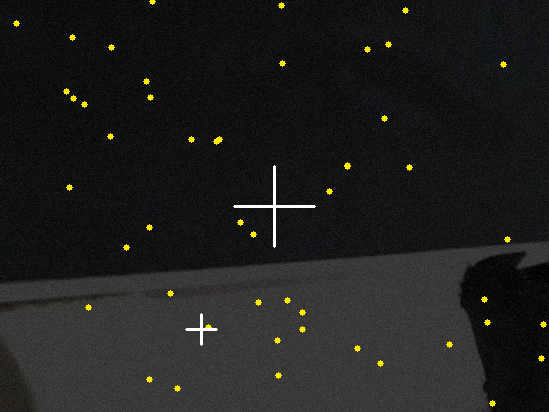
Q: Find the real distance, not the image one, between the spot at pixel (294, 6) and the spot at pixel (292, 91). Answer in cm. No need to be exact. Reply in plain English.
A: Estimated: 3 centimeters.
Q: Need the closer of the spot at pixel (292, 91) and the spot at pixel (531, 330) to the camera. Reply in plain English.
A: The spot at pixel (531, 330) is nearer the lens.
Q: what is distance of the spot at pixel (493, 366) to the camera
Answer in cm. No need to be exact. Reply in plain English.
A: The spot at pixel (493, 366) sits about 9 centimeters away.
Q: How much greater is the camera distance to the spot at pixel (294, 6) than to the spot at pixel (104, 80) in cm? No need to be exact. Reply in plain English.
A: 7 centimeters farther.
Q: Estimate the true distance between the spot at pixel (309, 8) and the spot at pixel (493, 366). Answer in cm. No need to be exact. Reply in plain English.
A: My estimate is 21 centimeters.
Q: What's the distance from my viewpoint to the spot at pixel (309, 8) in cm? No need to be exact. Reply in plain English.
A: Roughly 28 centimeters.
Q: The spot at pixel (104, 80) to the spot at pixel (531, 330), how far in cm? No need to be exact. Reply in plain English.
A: Straight line: 14 centimeters.
